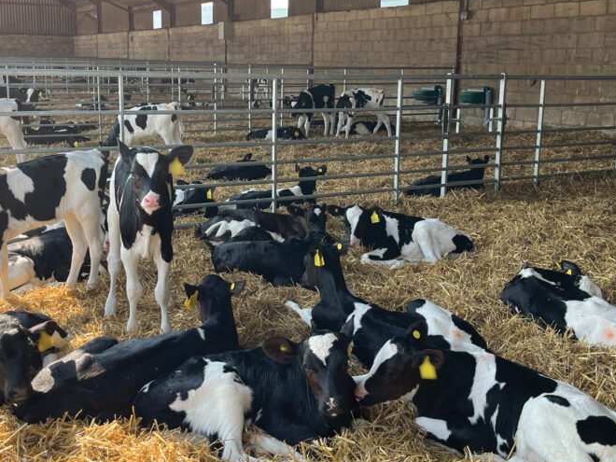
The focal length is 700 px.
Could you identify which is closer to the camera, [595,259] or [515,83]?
[595,259]

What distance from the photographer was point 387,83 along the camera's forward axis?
755 inches

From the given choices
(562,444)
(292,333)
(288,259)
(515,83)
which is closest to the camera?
(562,444)

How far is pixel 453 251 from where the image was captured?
6809 millimetres

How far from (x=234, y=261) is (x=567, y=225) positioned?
3.61 metres

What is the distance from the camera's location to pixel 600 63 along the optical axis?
13914 millimetres

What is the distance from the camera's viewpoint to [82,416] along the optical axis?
361cm

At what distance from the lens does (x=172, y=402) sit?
356cm

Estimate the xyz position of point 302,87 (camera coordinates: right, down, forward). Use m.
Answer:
(-0.17, -4.54, 22.37)

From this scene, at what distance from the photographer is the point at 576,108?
14587 mm

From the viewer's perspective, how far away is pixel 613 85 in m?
13.6

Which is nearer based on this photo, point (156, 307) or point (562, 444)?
point (562, 444)

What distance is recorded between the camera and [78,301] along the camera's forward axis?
18.0ft

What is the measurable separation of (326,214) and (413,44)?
1218 centimetres

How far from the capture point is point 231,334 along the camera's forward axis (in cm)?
435

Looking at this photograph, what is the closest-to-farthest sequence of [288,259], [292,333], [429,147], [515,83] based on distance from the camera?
[292,333]
[288,259]
[429,147]
[515,83]

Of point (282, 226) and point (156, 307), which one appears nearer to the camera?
point (156, 307)

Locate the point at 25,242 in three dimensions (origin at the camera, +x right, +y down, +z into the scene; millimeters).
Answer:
(-2520, 100, 6196)

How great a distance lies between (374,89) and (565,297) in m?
11.4

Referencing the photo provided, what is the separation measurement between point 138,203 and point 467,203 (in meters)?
4.94

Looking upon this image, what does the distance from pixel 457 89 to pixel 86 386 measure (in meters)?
15.3

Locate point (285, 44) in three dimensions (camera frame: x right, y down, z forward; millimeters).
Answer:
(-777, -6268, 23758)

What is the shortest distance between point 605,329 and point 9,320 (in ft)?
12.2
